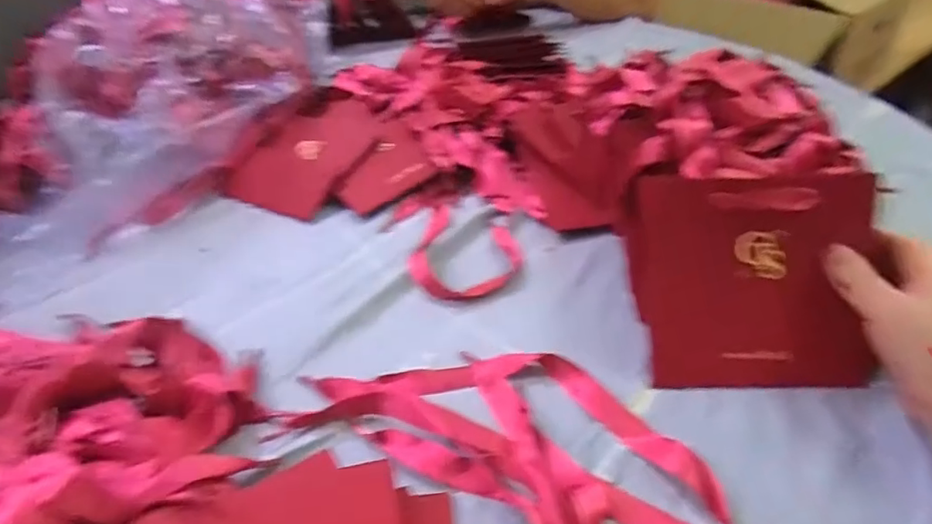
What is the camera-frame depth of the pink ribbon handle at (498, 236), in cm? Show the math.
Opposite edges: (407, 258), (523, 258)
True size across the line of sight ≈ 10.2 cm
Apparent size = 523 - 407 = 116 px
Focal length ≈ 560 px
Distance = focal length × true size / apparent size = 560 × 10.2 / 116 = 49.2 cm
